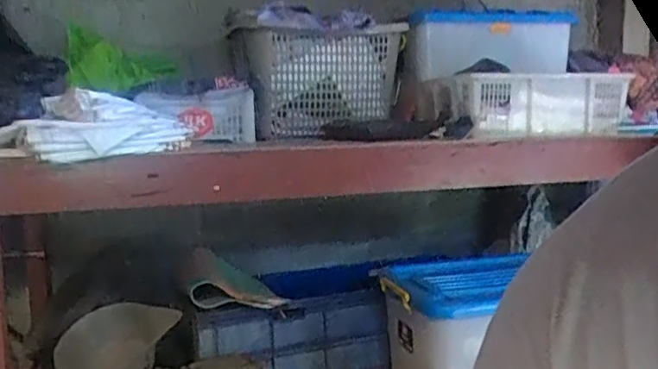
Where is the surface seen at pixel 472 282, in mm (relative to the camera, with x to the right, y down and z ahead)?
(377, 257, 1607)

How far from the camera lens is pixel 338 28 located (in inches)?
60.25

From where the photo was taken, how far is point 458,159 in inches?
53.82

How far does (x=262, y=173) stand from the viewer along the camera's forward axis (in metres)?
1.227

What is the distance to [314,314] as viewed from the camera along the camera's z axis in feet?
5.866

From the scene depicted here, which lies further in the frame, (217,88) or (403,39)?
(403,39)

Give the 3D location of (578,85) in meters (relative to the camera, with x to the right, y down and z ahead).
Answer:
(0.604, -0.239, 1.481)

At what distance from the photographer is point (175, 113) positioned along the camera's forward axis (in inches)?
56.12

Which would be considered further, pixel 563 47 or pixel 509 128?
pixel 563 47

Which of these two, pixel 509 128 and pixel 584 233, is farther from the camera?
pixel 509 128

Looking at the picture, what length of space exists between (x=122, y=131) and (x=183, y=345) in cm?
67.1

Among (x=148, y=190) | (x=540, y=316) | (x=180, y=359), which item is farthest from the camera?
(x=180, y=359)

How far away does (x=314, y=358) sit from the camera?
5.773 ft

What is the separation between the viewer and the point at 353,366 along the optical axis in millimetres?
1813

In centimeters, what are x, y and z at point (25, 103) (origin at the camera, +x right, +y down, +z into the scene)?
(-66.0, -17.8, 133.5)

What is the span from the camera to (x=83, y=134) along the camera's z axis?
114.5 centimetres

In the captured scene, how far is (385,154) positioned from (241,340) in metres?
0.675

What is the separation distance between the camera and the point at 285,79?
60.87 inches

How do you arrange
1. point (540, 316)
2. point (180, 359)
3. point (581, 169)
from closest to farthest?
1. point (540, 316)
2. point (581, 169)
3. point (180, 359)

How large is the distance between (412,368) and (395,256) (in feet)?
1.954

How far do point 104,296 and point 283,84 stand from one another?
0.825m

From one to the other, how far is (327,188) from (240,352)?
1.958 ft

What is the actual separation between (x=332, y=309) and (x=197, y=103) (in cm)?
73.5
